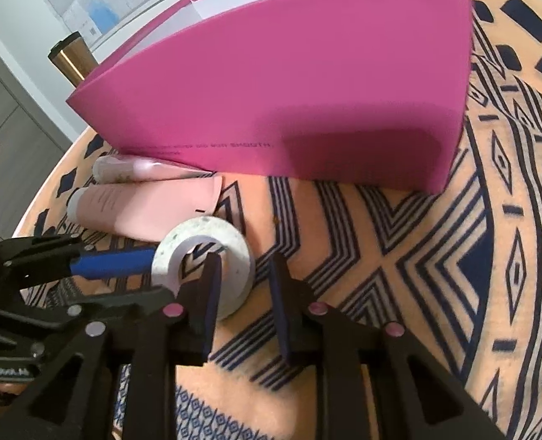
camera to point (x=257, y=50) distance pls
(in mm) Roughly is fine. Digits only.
81
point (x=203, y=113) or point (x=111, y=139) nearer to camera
point (x=203, y=113)
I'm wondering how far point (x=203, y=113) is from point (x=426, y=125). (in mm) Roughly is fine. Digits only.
109
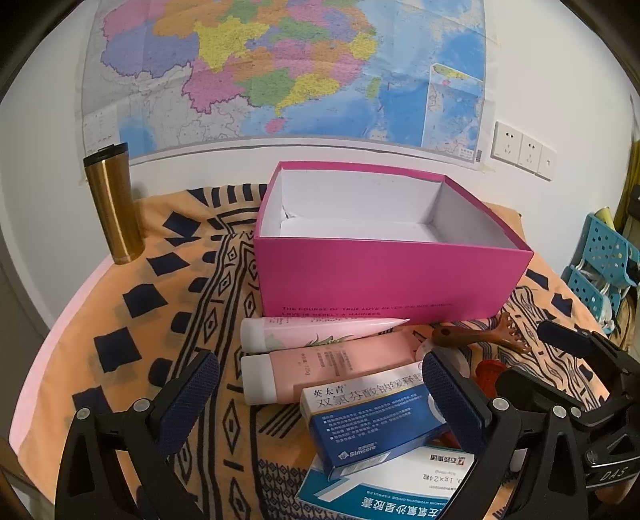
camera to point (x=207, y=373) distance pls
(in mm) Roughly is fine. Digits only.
93
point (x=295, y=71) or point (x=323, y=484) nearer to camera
point (x=323, y=484)
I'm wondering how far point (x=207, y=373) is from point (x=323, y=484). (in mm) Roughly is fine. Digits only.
105
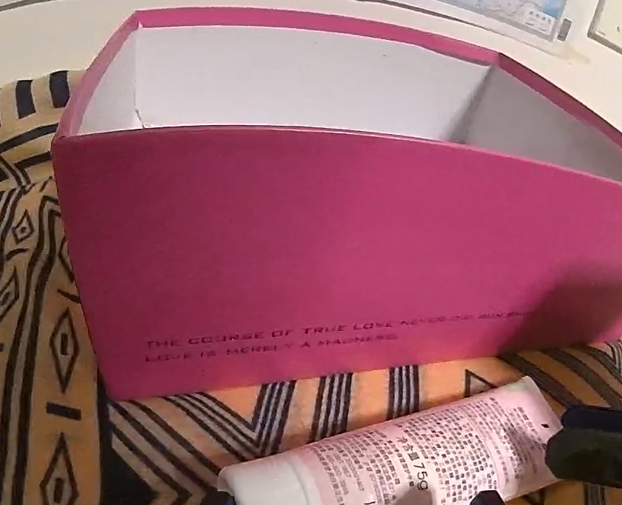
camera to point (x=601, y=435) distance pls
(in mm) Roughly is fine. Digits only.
121
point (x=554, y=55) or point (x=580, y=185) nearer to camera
point (x=580, y=185)
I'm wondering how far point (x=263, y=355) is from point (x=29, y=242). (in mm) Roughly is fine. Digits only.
171
